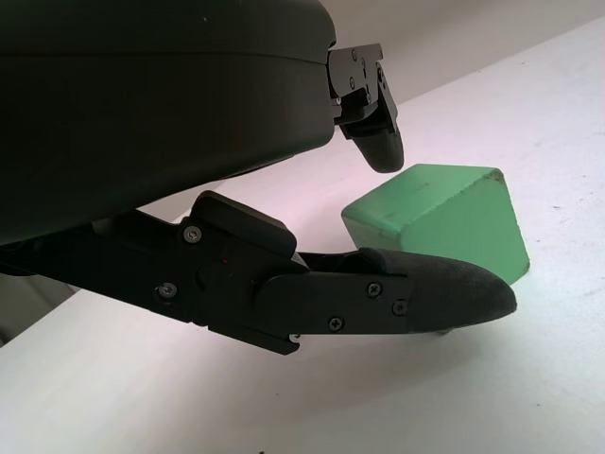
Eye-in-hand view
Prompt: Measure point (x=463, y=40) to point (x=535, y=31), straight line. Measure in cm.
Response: 7.6 cm

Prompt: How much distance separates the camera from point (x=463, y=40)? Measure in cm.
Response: 45.5 cm

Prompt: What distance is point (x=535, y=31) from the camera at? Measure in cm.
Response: 41.7 cm

